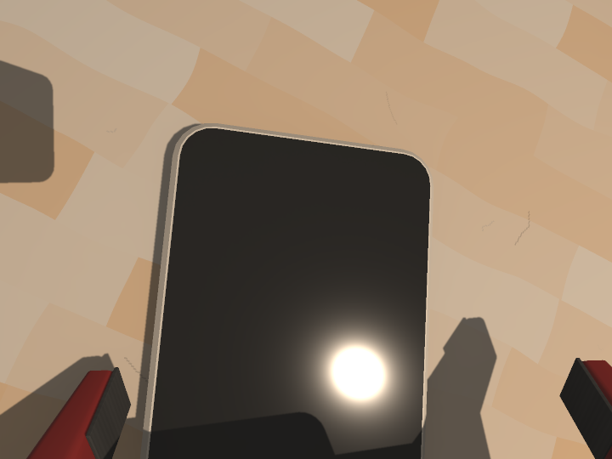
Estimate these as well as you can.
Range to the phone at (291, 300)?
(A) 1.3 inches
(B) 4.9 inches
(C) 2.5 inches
B

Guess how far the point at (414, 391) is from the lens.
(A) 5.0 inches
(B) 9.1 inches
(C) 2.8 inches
A

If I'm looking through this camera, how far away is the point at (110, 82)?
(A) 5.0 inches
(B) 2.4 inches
A

